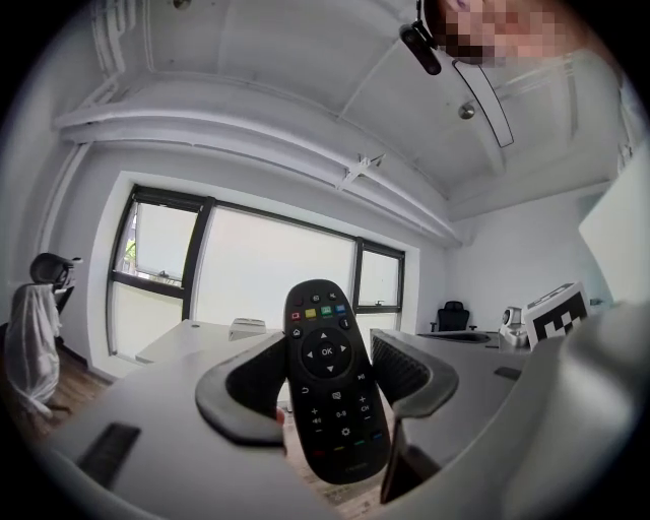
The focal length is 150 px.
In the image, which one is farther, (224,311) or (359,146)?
(359,146)

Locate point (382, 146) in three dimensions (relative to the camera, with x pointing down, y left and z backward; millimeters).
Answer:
(-1541, -764, -1743)

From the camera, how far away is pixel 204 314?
3.676 ft

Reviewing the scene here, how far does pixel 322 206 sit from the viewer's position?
4.494 ft

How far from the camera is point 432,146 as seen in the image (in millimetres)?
1723

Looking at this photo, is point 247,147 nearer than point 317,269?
Yes

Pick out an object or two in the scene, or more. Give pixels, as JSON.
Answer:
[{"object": "remote control", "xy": [331, 405]}]

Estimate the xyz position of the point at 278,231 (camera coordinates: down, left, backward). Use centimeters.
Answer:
(-29.3, 48.4, -151.4)

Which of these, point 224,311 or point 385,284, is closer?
point 224,311

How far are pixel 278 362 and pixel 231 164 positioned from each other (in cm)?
148.3

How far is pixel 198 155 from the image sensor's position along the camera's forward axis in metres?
0.903

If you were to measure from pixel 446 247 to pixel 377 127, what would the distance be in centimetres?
233.0

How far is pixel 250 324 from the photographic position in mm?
823

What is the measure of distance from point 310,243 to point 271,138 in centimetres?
105.0

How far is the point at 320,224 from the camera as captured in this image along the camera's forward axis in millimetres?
1621

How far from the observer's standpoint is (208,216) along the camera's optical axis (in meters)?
1.142

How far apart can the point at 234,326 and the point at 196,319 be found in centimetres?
76.0

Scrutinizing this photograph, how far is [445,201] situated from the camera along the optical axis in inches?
98.68
